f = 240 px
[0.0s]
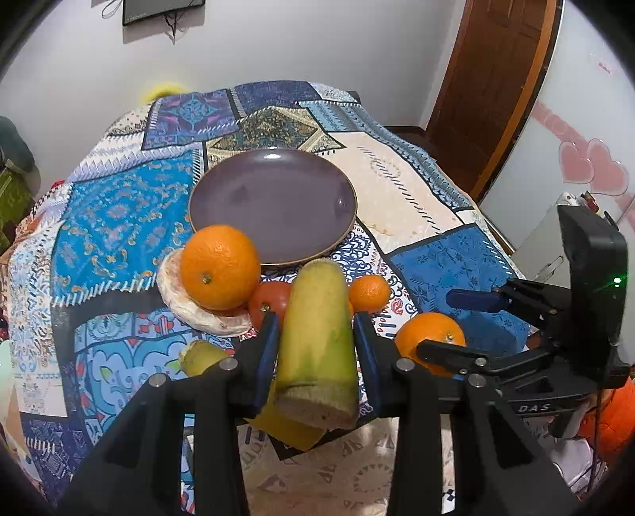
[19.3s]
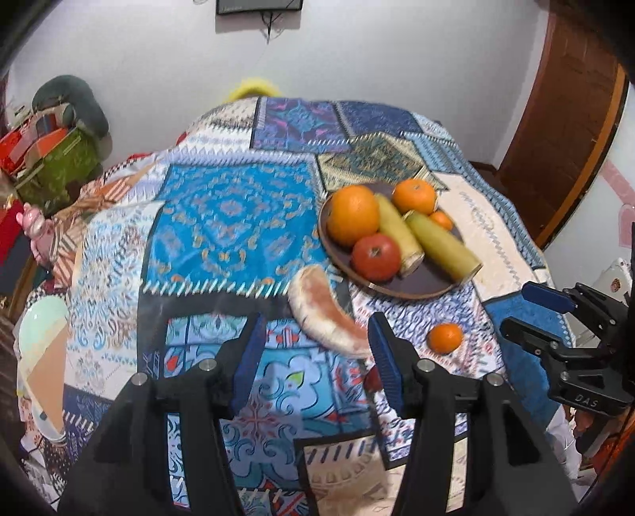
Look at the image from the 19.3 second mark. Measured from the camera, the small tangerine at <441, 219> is 11.1in away.
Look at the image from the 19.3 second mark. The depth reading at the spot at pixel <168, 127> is 40.2in.
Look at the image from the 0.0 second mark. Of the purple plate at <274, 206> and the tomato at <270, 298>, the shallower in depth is the tomato.
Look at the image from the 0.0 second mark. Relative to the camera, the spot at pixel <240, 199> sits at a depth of 10.8in.
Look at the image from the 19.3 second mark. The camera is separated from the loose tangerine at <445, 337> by 7.8in.
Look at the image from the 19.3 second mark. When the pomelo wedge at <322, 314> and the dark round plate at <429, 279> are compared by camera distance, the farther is the dark round plate.
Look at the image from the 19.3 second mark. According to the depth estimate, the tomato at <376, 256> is 8.8in from the camera.
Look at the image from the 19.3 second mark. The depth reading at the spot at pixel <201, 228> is 10.4in.
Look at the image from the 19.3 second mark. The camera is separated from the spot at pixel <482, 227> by 13.4in.
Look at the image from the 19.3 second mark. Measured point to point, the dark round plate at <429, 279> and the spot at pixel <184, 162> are 16.5in apart.
